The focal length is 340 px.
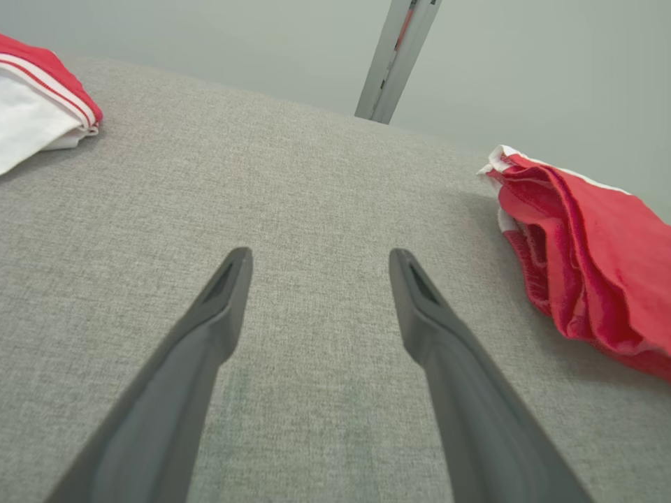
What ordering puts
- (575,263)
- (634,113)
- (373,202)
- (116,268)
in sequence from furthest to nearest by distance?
(634,113) → (373,202) → (575,263) → (116,268)

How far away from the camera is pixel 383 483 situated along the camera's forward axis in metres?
0.133

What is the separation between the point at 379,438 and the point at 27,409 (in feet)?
0.434

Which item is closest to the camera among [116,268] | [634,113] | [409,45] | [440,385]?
[440,385]

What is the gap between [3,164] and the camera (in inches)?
6.44

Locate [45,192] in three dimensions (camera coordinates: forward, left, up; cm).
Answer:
(17.0, 15.8, 3.2)

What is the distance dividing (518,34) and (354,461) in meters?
0.719

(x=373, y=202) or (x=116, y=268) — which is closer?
(x=116, y=268)

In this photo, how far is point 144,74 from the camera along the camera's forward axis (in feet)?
1.008

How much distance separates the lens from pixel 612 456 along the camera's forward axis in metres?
0.169

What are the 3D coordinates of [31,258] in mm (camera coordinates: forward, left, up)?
(144, 140, -3)

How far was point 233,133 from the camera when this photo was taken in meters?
0.263

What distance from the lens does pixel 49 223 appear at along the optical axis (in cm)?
15.8

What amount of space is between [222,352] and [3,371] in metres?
0.106

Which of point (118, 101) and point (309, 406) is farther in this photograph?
point (118, 101)

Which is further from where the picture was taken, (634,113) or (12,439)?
(634,113)

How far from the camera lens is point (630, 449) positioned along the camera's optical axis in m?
0.174

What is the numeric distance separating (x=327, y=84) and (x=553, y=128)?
48.6cm

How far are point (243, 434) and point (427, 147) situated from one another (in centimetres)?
32.3

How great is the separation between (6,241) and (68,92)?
101mm

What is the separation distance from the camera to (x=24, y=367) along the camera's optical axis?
0.386 feet

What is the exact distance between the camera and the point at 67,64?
11.28 inches

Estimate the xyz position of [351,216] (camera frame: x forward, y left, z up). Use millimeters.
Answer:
(229, -11, 24)
